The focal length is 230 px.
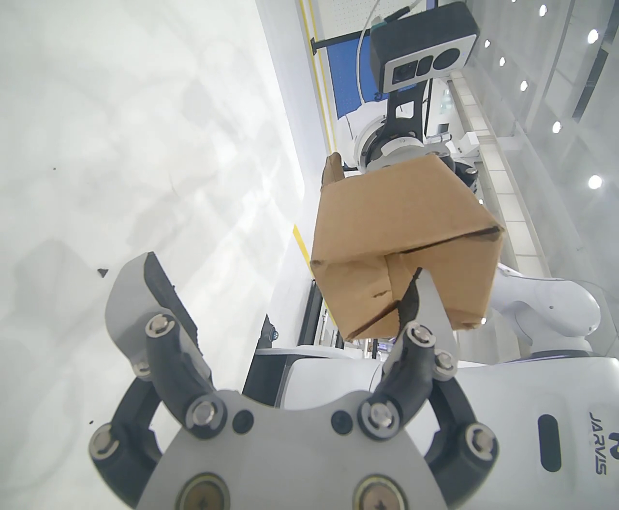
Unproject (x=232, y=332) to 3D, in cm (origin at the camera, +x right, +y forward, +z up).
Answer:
(-9.7, 35.2, -11.3)

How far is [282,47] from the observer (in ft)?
5.765

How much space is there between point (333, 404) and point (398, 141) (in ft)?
0.792

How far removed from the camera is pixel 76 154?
15.4cm

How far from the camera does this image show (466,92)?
5.244 metres

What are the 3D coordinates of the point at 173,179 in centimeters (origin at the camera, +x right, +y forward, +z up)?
(-12.6, 23.4, 8.2)

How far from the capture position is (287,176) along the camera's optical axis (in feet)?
1.683

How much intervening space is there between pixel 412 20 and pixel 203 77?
0.749 feet

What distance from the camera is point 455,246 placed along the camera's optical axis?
0.102m

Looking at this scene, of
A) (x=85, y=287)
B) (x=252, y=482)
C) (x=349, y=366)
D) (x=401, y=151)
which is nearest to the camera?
(x=252, y=482)

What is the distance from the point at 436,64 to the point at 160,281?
0.724 ft

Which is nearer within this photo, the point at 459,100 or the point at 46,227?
the point at 46,227

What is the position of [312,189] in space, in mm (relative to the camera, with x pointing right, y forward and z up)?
(180, 2542, 768)

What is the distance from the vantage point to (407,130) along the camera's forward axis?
0.235m

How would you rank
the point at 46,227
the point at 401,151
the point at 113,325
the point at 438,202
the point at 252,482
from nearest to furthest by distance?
the point at 252,482, the point at 113,325, the point at 438,202, the point at 46,227, the point at 401,151

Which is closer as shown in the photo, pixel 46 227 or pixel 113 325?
pixel 113 325

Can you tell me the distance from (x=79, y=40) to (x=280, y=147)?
1.169ft

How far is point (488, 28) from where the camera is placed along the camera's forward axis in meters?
4.640

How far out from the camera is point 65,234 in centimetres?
15.1

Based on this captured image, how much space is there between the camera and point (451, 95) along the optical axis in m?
5.058

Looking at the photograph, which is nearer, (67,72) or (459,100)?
(67,72)

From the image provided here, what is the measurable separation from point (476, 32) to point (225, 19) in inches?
12.20

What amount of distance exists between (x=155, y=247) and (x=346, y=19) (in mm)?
3016
